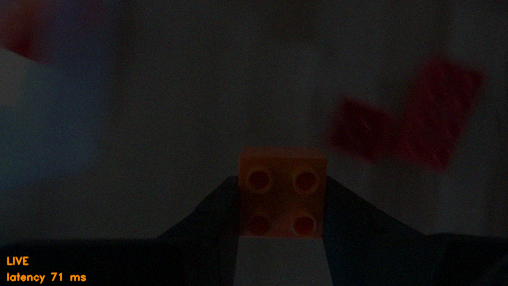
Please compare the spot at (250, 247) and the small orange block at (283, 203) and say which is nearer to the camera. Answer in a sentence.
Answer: Depth-wise, of the spot at (250, 247) and the small orange block at (283, 203), the nearer is the small orange block at (283, 203).
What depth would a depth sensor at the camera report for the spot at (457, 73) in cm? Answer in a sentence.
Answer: Looking through the camera, the spot at (457, 73) is about 14.6 cm away.
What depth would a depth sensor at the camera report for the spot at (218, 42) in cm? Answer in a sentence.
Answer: As far as I can tell, the spot at (218, 42) is 18.2 cm from the camera.
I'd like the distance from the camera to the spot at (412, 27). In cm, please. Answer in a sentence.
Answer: The spot at (412, 27) appears at a camera distance of 17.0 cm.
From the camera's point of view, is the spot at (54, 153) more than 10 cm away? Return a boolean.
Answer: True
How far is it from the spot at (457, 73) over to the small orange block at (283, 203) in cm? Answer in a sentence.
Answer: Measured in 3D, the distance from the spot at (457, 73) to the small orange block at (283, 203) is 13.5 cm.
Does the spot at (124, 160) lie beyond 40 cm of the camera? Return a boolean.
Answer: False
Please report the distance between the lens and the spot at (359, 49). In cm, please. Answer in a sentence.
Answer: The spot at (359, 49) is at a depth of 17.3 cm.
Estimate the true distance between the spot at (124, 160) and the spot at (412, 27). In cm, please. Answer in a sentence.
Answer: The spot at (412, 27) lies at a distance from the spot at (124, 160) of about 22.0 cm.
